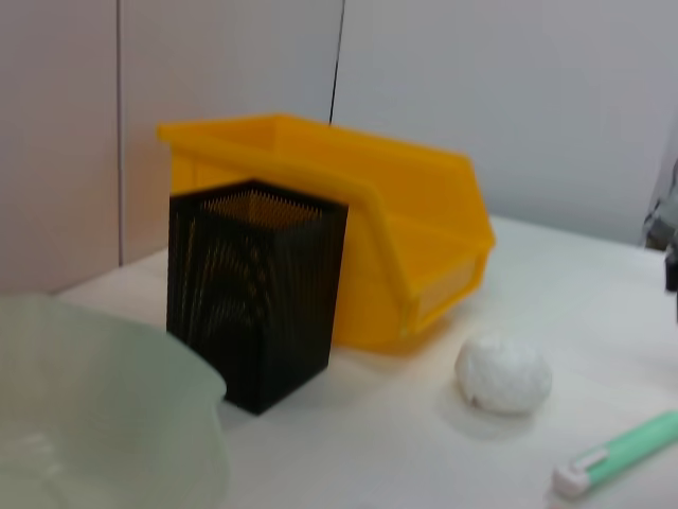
Question: Measure the width of the paper ball at 502,373 from the image. Give it in centimetres. No need to be exact. Use a full sentence.
Answer: The real width of the paper ball at 502,373 is roughly 5 centimetres.

Question: Can I get the width of the pen holder at 254,292? Give it in centimetres. No need to be exact. Use a full sentence.
Answer: The true width of the pen holder at 254,292 is 10 centimetres.

Question: In this picture, how far from the camera is the glue at 619,457? Give it in centimetres. No need to be exact. Use a full sentence.
Answer: The image puts the glue at 619,457 at a depth of 33 centimetres.

Question: Find the distance between the pen holder at 254,292 and the camera. Give it in centimetres. No need to be exact. Tell me briefly.
Answer: The depth at the pen holder at 254,292 is 33 centimetres.

